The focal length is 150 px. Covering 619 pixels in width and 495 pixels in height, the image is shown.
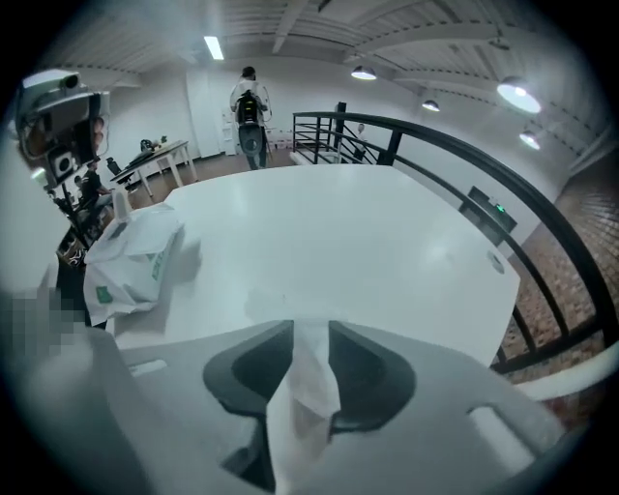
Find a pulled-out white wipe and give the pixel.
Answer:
(307, 395)

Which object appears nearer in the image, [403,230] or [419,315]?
[419,315]

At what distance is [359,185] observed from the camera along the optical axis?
0.34 meters

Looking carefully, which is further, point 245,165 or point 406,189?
point 245,165

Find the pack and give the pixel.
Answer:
(131,255)

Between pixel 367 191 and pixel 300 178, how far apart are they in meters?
0.17

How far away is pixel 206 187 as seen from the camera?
33.2 cm

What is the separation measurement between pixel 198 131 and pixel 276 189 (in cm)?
465.2

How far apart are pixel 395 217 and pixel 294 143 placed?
3684mm

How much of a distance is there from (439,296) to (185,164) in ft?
17.45

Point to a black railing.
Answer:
(435, 145)

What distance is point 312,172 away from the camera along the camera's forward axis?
386mm

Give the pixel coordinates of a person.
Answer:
(250, 115)

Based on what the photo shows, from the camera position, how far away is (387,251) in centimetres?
19.4

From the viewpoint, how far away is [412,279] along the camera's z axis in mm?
162

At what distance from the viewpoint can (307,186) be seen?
32.3 cm

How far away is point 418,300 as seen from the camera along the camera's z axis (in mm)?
143

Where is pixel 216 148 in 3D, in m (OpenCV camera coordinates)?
(-2.576, -2.761, 3.093)

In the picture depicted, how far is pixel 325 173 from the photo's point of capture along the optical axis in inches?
15.09

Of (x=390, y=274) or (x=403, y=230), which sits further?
(x=403, y=230)

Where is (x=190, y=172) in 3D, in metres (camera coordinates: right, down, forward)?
(-2.804, -1.795, 2.586)
